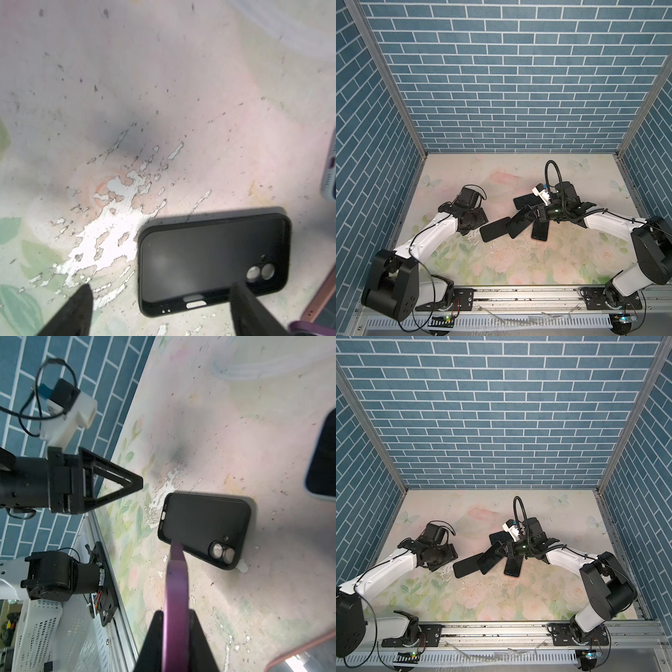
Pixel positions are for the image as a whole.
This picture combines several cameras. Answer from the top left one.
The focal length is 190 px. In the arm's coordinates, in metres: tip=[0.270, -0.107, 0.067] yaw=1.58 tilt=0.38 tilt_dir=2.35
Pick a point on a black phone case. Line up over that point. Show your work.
Black phone case: pixel (214, 259)
Spot straight below the gripper: (136, 230)
Error right in the image: about 0.073 m
Error up in the image: about -0.038 m
Image right, in the arm's axes = (cos(yaw), sin(yaw)) = (cos(1.58), sin(1.58)) = (-0.009, 1.000)
Image up, in the arm's axes = (-sin(yaw), cos(yaw)) = (-1.000, -0.009)
Move = error right * image right + error up * image up = 0.073 * (-0.009, 1.000) + (-0.038) * (-1.000, -0.009) = (0.037, 0.073) m
Target = tip + move = (0.270, -0.107) + (0.037, 0.073) = (0.307, -0.034) m
Length of the move = sqrt(0.037^2 + 0.073^2) = 0.082 m
Lined up before the move (within 0.02 m)? 0.082 >= 0.02, so no
